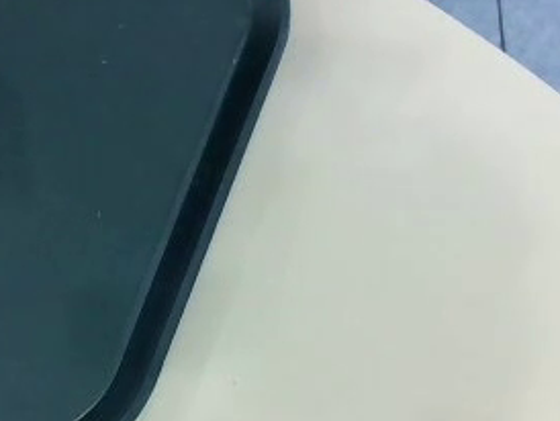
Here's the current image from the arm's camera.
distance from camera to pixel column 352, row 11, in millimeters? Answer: 356 millimeters
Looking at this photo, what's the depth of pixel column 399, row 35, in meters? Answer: 0.365 meters
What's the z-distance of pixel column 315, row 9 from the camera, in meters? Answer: 0.348 meters
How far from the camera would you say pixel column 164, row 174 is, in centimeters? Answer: 30.6 centimeters
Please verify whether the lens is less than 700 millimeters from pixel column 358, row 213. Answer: Yes
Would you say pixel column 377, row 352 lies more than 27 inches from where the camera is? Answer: No
